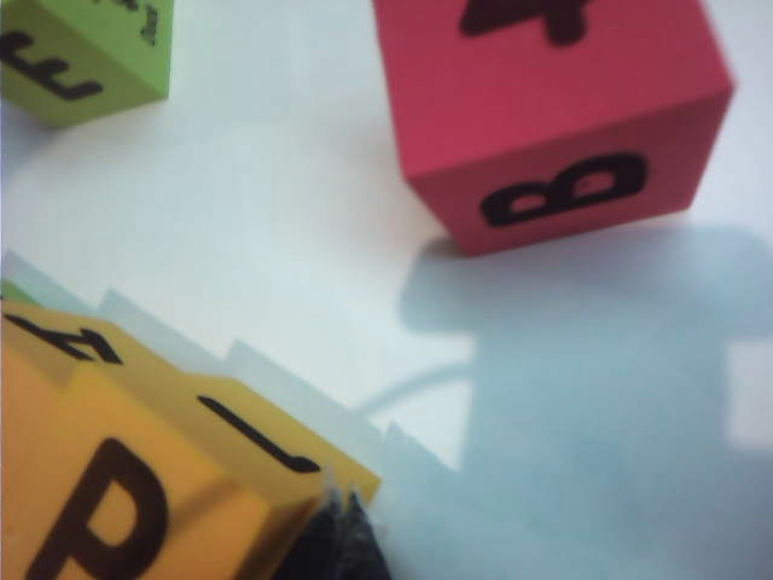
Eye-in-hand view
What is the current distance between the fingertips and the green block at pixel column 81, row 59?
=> The fingertips are 0.152 m from the green block at pixel column 81, row 59.
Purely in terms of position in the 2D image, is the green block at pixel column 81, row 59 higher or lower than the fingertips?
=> In the 2D image, the green block at pixel column 81, row 59 appears higher than the fingertips.
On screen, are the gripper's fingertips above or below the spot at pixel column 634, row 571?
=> In the photo, the gripper's fingertips are above the spot at pixel column 634, row 571.
